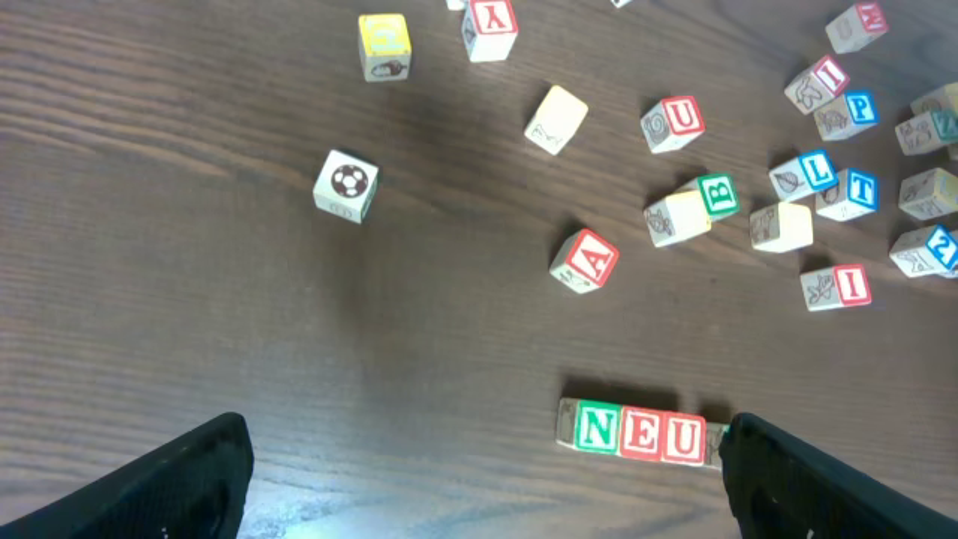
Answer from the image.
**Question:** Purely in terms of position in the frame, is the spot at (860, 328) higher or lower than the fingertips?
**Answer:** Higher

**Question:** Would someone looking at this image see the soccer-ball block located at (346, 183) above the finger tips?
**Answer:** Yes

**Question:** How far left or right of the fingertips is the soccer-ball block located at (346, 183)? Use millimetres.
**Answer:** Left: 80 mm

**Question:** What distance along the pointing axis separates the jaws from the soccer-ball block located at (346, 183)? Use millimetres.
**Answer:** 211 mm

